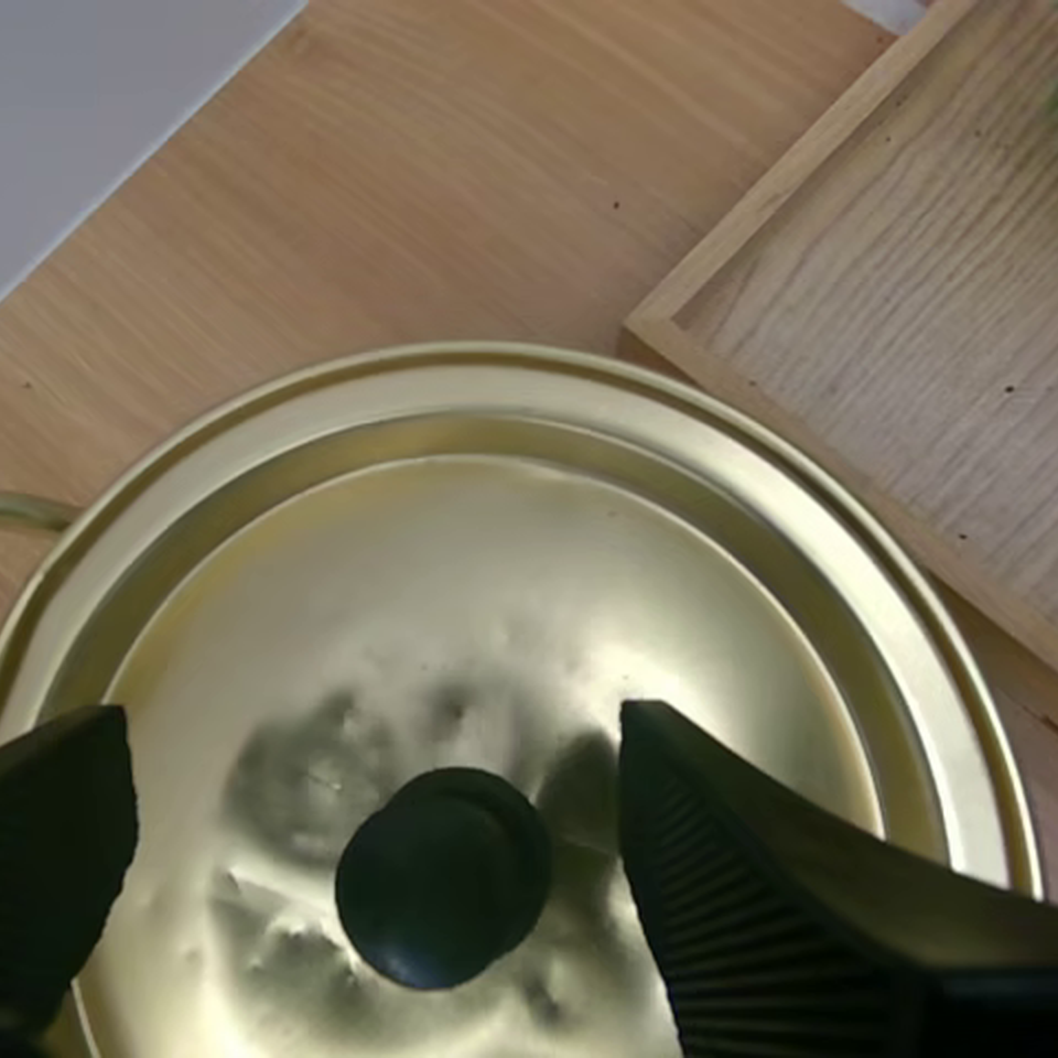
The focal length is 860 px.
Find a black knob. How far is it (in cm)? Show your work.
Location: (444, 876)
Edges: (382, 808), (509, 951)
Apparent size = √((509 − 382)² + (951 − 808)²) = 191 px
Actual size ≈ 2.4 cm
Depth = focal length × actual size / apparent size = 860 × 2.4 / 191 = 10.8 cm
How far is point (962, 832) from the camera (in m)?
0.125
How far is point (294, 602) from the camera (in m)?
0.146
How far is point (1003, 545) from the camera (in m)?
0.194
